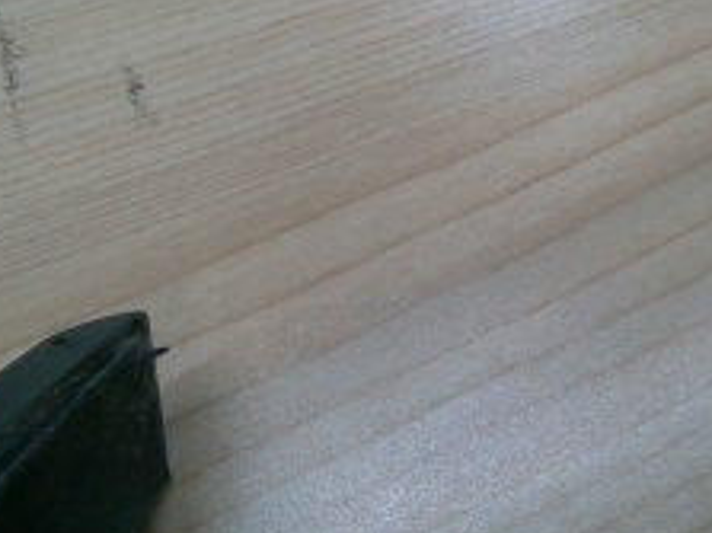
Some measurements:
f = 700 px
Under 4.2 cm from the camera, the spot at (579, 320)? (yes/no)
no
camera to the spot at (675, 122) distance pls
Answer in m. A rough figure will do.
The spot at (675, 122) lies at roughly 0.12 m from the camera.
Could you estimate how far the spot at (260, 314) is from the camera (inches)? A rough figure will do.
The spot at (260, 314) lies at roughly 4 in from the camera.
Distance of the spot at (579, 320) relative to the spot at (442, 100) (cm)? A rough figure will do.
The distance from the spot at (442, 100) to the spot at (579, 320) is 5 cm.
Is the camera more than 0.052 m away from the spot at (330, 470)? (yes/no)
yes
